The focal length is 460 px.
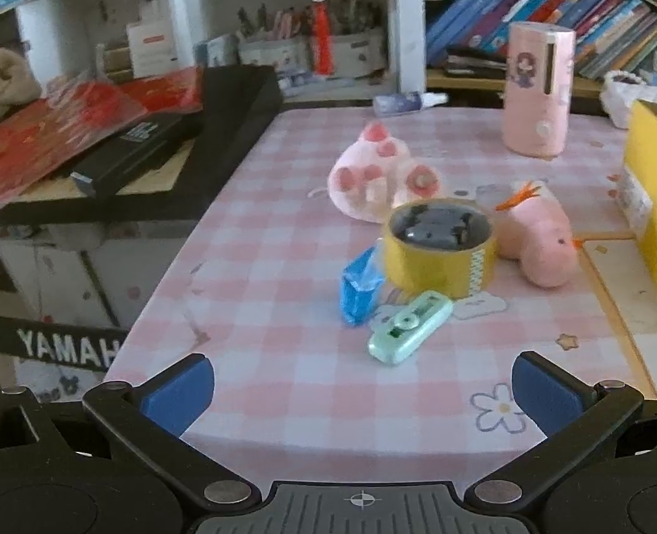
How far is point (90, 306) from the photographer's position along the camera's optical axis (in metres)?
1.164

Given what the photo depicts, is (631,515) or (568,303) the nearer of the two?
(631,515)

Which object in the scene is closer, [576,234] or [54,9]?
[576,234]

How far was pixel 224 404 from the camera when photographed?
0.278 metres

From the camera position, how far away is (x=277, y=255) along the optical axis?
0.400m

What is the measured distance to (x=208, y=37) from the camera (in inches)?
32.99

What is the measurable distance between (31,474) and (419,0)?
707mm

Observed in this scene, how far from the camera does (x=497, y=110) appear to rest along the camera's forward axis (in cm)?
66.0

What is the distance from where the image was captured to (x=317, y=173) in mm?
526

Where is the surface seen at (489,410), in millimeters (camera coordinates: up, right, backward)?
(-87, 94, -254)

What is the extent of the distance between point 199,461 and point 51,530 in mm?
28

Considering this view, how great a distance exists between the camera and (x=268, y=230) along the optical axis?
0.434 metres

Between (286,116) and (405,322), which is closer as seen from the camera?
(405,322)

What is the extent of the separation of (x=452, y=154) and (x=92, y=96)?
60.0 centimetres

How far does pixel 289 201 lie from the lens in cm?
47.5

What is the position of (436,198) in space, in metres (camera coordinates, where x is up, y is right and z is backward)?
(0.058, 0.091, -0.381)

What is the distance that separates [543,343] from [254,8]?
87.3 cm

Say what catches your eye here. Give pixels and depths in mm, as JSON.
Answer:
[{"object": "yellow tape roll", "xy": [440, 252], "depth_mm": 317}, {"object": "black keyboard", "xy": [128, 165], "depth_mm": 513}, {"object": "blue packet", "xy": [360, 292], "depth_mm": 303}, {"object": "pink checked tablecloth", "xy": [252, 252], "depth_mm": 408}, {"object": "pink chick plush", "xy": [539, 233], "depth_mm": 322}, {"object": "pink humidifier", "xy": [539, 88], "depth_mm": 467}]
